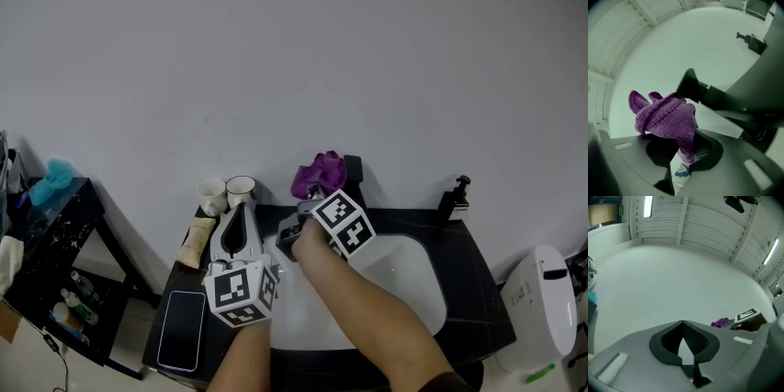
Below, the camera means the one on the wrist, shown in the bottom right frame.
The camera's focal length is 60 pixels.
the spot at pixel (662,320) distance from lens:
26.1 cm
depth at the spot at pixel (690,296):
39.3 cm
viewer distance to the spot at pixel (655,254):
72.9 cm
